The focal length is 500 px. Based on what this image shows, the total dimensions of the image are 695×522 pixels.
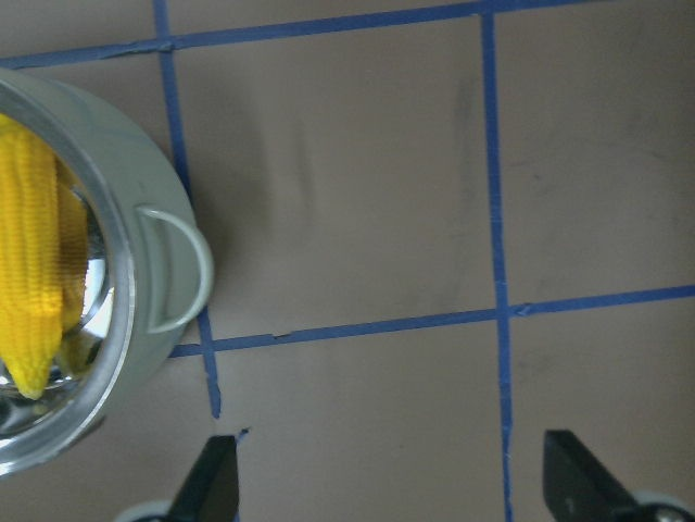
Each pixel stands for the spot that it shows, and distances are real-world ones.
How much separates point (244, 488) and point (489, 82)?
1.287 feet

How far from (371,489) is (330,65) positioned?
354mm

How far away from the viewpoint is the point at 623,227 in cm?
40.3

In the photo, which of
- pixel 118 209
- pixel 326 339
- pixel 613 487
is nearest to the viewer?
pixel 613 487

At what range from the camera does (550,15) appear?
0.37m

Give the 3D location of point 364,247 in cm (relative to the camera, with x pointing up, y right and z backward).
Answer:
(0.8, 0.8, -40.2)

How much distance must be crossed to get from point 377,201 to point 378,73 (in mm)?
96

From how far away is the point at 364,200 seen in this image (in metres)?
0.40

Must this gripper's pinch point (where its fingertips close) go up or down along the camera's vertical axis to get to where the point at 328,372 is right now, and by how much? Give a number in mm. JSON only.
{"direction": "down", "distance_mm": 36}

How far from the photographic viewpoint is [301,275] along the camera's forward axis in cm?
40.5

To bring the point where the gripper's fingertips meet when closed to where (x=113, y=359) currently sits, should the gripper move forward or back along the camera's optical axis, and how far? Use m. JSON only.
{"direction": "forward", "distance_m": 0.122}

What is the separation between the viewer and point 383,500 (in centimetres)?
44.2

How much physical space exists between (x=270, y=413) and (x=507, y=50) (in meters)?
0.35

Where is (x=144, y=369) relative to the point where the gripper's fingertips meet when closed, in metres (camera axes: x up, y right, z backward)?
(-0.012, -0.146, -0.165)

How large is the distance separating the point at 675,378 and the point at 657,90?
24.0cm

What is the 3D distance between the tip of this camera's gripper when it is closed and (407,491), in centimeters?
31.8

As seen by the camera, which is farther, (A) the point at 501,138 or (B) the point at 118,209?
(A) the point at 501,138

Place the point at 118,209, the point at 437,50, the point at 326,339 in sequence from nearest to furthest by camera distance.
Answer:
the point at 118,209 → the point at 437,50 → the point at 326,339

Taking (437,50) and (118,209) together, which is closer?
(118,209)

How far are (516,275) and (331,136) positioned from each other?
7.30 inches

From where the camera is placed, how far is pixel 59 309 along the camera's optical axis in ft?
1.08

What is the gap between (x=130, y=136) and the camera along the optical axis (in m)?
0.32

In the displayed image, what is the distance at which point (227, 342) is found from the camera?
411 mm

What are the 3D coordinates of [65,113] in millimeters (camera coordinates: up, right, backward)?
(78, -157, -272)

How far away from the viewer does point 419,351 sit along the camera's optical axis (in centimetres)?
41.8

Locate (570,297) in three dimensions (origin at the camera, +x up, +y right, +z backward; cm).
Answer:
(-3.3, 17.8, -41.3)

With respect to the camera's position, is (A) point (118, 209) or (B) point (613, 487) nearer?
(B) point (613, 487)
